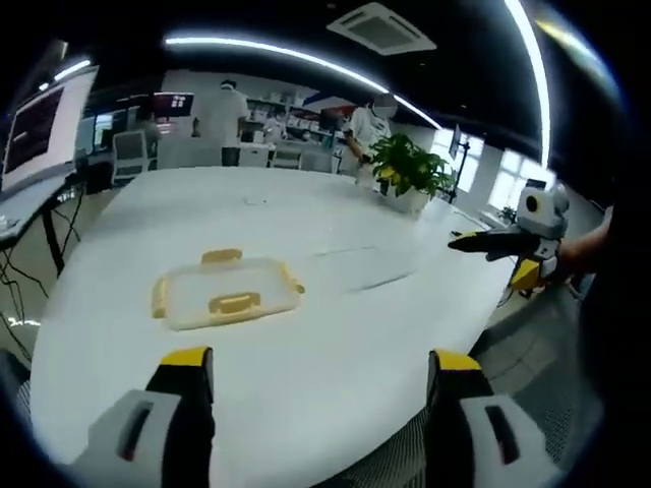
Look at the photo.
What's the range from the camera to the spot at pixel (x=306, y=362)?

202 mm

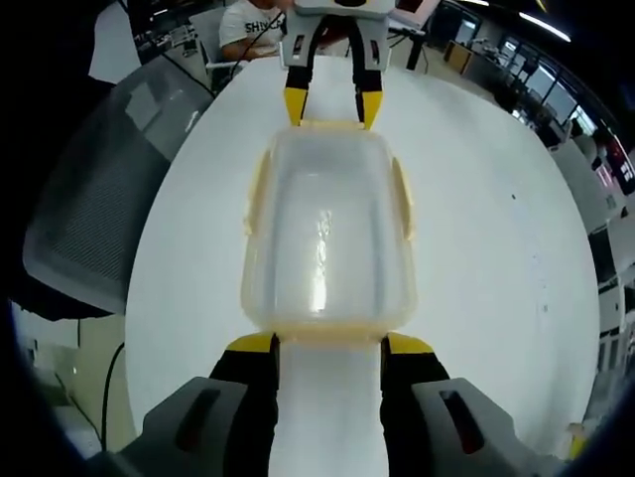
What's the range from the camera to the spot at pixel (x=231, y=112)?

298 mm

